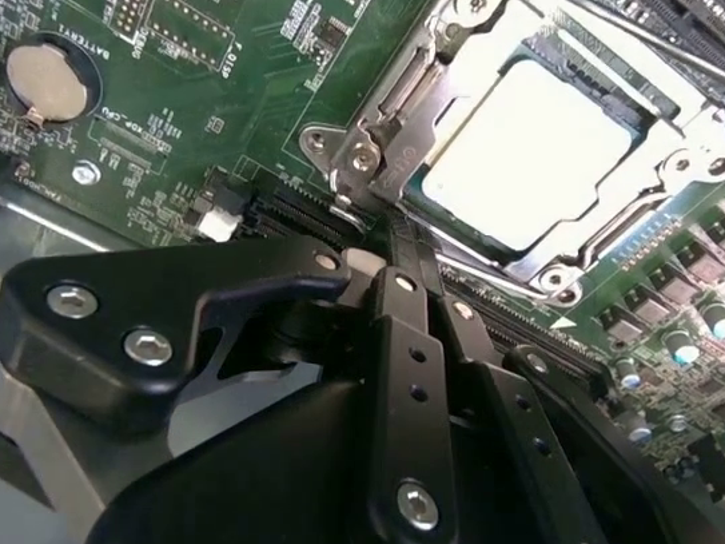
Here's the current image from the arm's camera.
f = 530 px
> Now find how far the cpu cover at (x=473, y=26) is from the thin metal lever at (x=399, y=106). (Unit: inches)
~1 inch
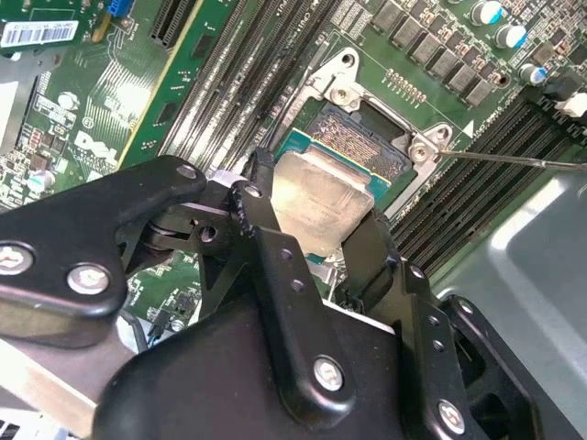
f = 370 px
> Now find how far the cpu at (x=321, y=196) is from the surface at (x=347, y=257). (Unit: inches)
~1 inch
